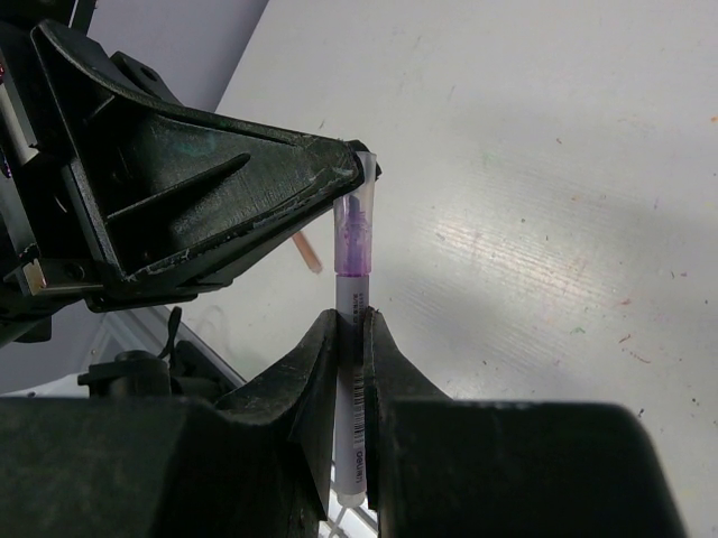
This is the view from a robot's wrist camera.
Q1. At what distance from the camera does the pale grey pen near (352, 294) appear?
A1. 0.140 meters

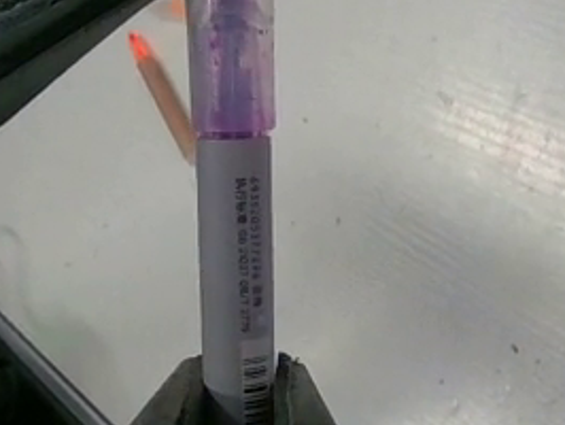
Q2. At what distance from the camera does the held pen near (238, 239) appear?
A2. 0.120 meters

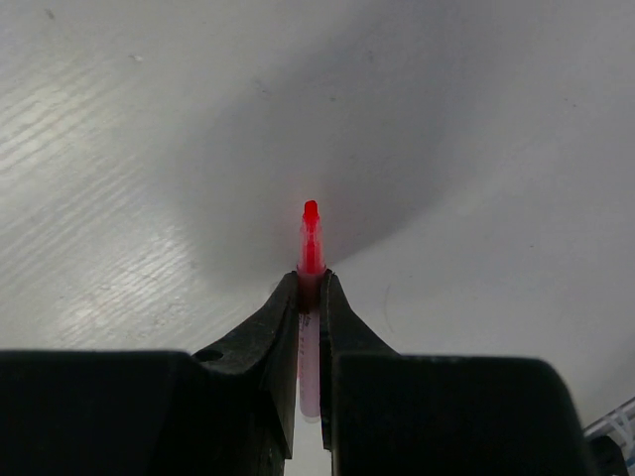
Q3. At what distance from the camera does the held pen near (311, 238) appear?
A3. 0.141 meters

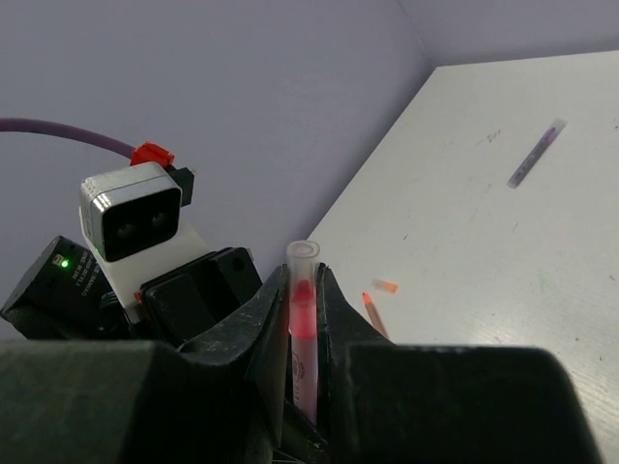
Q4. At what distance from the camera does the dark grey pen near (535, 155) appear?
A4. 0.537 meters

